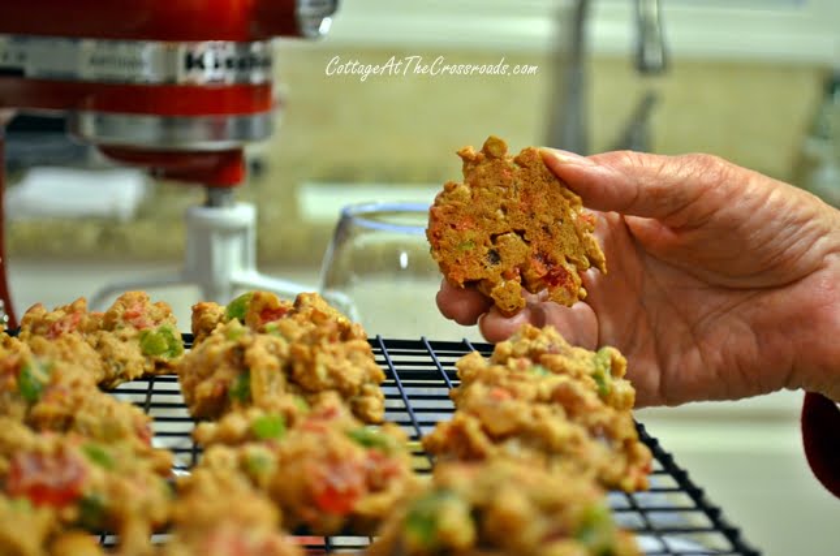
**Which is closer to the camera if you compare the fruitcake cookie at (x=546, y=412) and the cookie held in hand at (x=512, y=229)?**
Looks like the fruitcake cookie.

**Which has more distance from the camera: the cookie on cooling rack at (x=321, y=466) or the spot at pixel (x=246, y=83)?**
The spot at pixel (x=246, y=83) is deeper.

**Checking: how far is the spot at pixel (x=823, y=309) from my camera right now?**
I'd say 76.0cm.

